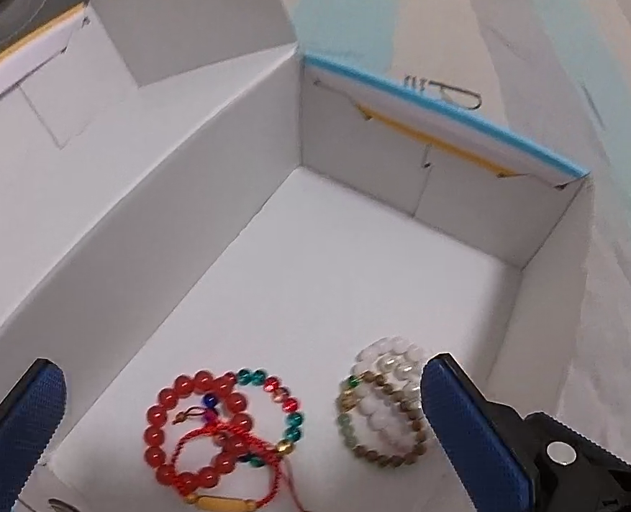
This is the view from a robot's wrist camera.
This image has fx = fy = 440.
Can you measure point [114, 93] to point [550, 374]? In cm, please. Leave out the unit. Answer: 45.5
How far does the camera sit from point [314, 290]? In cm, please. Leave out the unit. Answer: 32.5
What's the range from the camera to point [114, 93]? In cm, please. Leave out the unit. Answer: 41.1
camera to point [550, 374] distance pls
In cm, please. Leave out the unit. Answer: 18.9
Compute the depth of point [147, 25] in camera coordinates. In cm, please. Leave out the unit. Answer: 35.8
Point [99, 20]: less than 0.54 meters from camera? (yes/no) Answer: yes
